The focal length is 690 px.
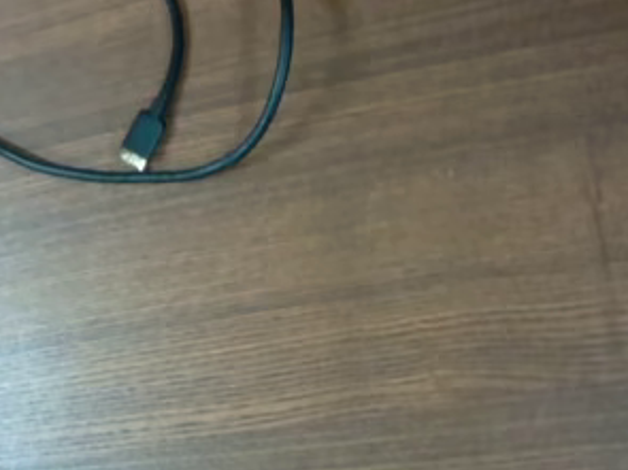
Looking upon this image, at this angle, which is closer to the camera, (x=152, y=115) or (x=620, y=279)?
(x=620, y=279)

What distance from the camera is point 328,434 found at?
0.30m

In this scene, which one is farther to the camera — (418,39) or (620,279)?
(418,39)

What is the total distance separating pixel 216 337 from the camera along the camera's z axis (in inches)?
12.19

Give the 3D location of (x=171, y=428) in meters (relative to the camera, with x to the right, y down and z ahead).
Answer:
(-0.065, 0.088, 0.303)

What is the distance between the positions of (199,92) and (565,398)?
21.3cm

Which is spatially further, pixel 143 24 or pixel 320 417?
pixel 143 24

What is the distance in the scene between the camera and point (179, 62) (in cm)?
33.8

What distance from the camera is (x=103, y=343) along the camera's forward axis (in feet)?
1.03

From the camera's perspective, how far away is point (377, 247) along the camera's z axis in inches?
12.25

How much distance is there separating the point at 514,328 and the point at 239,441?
12.7 centimetres

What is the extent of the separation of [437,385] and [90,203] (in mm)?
183

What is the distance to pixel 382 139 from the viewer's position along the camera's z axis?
1.056ft

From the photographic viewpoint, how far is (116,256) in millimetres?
323

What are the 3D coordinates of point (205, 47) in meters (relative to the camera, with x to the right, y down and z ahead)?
(-0.054, -0.091, 0.341)

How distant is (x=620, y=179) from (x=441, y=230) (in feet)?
0.25

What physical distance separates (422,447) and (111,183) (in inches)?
7.41

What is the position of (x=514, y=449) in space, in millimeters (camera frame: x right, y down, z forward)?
(81, 88, 288)

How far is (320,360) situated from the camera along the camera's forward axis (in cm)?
30.3

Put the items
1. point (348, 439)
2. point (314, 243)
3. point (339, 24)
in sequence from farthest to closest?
1. point (339, 24)
2. point (314, 243)
3. point (348, 439)

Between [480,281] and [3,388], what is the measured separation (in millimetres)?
227

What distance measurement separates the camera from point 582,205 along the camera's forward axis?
0.31 m

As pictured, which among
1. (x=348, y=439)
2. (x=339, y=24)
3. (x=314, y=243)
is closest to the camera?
(x=348, y=439)
